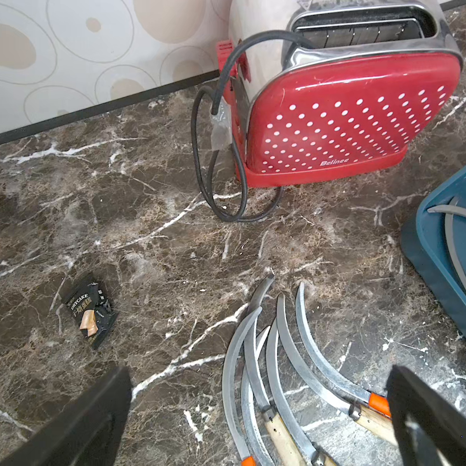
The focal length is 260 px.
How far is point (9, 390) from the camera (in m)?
0.326
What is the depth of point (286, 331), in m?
0.359
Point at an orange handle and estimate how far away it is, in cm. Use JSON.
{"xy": [378, 402], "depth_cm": 34.1}
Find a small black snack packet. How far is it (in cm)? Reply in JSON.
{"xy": [88, 303], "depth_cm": 33.8}
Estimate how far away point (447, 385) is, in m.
0.359
